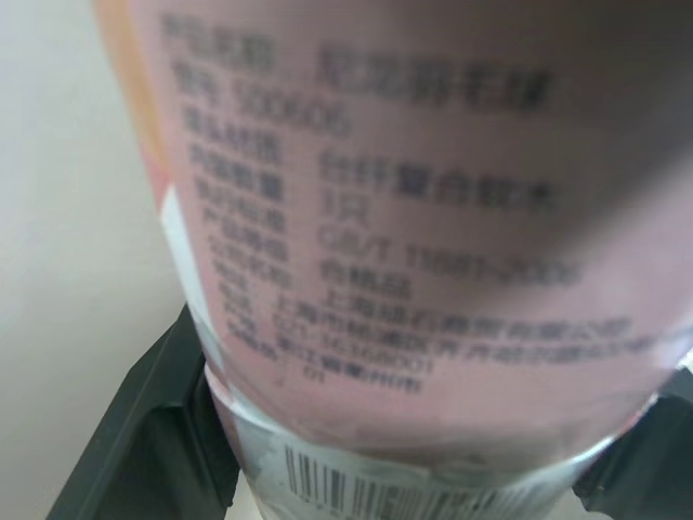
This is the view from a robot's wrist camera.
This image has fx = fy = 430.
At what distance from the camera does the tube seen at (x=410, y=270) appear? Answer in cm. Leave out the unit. 4.4
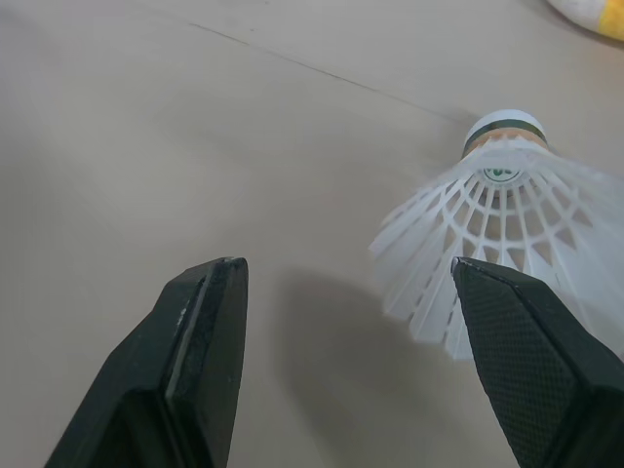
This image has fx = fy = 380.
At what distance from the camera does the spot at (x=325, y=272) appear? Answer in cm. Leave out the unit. 12.0
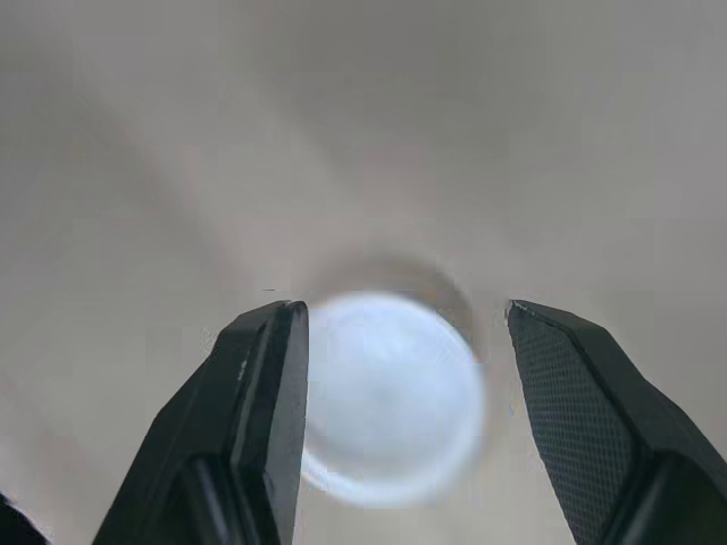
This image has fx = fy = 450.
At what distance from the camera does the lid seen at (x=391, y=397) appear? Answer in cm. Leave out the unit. 12.5
